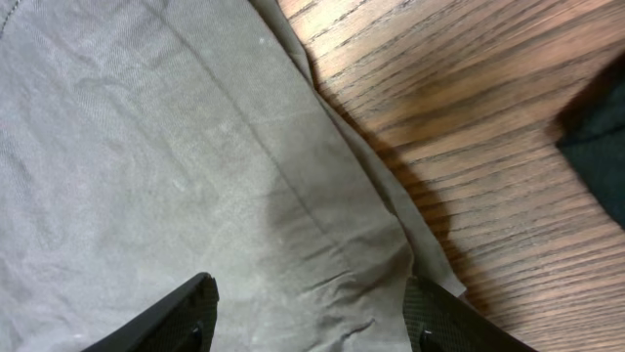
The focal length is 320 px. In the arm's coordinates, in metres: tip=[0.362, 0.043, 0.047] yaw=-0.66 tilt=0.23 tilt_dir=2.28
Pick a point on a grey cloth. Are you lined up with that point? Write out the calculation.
Grey cloth: at (187, 169)
Going straight down, the gripper lands at: (335, 210)
Error right in the picture ≈ -0.075 m
Error up in the picture ≈ 0.012 m
Picture right, in the arm's axes = (cos(yaw), sin(yaw)) = (cos(-0.66), sin(-0.66)) = (0.790, -0.613)
Picture up, in the arm's axes = (-sin(yaw), cos(yaw)) = (0.613, 0.790)
Move = error right × picture right + error up × picture up = -0.075 × (0.790, -0.613) + 0.012 × (0.613, 0.790) = (-0.052, 0.055) m
Target = tip + move = (0.362, 0.043) + (-0.052, 0.055) = (0.310, 0.098) m
Length of the move = √((-0.052)² + 0.055²) = 0.076 m
Lined up (within 0.02 m)? 0.076 ≥ 0.02, so no
